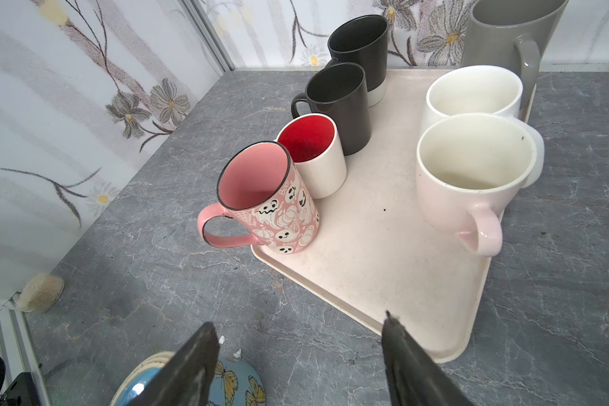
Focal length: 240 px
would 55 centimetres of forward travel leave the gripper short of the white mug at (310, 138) no
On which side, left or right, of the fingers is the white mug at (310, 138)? right
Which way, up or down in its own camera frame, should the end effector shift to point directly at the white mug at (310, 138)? up
